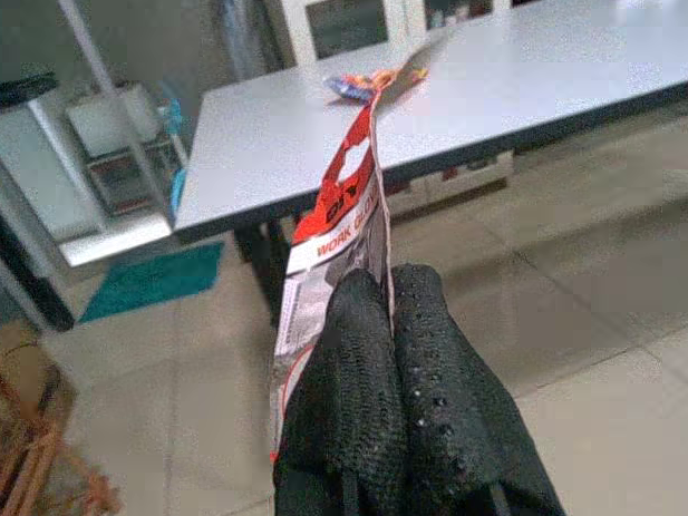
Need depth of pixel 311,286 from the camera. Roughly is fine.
15 cm
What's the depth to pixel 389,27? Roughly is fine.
131 cm
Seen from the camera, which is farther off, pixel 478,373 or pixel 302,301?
pixel 302,301
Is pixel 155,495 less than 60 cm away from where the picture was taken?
no
